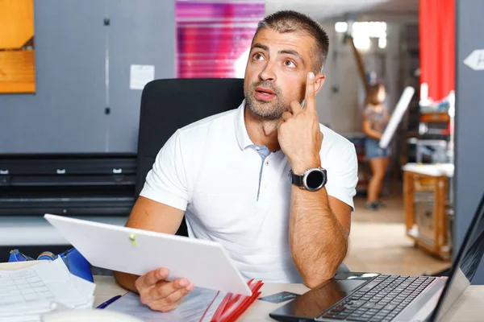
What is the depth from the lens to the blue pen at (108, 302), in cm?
99.1
